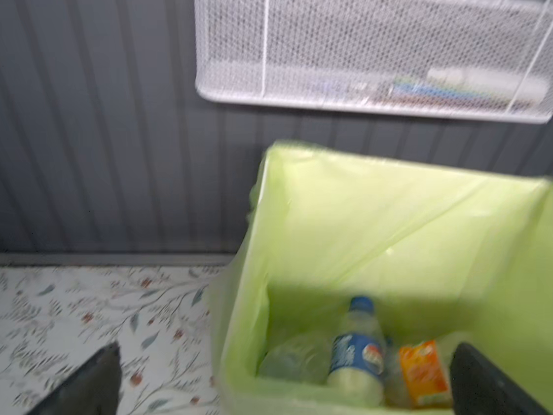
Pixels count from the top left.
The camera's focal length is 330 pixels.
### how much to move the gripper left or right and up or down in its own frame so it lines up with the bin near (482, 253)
0.223m to the right, 0.149m down

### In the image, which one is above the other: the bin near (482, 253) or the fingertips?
the bin near (482, 253)

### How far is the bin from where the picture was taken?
0.367m

